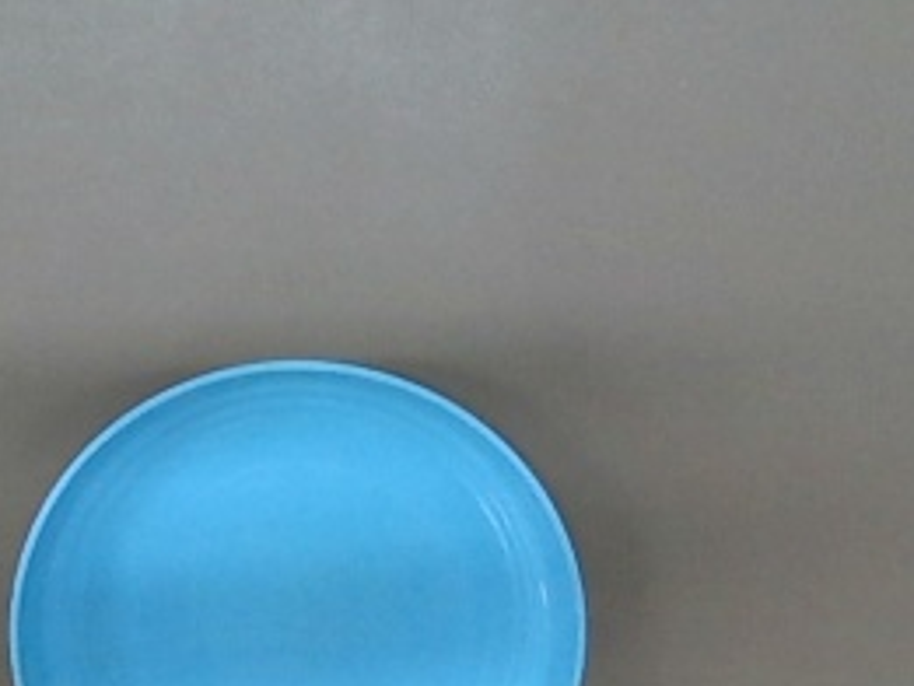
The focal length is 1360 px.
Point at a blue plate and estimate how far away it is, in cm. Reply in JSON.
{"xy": [302, 614], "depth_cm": 48.5}
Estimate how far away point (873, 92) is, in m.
0.460
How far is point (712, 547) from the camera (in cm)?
48.8
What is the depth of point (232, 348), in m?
0.471
